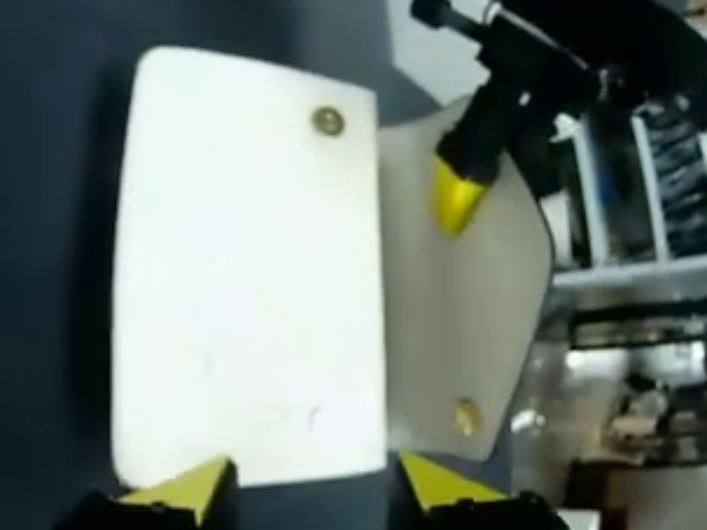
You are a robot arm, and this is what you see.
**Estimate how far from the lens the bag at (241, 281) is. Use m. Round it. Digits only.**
0.19

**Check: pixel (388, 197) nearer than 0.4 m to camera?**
yes

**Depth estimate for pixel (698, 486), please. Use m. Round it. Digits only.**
2.84

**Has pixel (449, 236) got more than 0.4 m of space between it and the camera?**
no

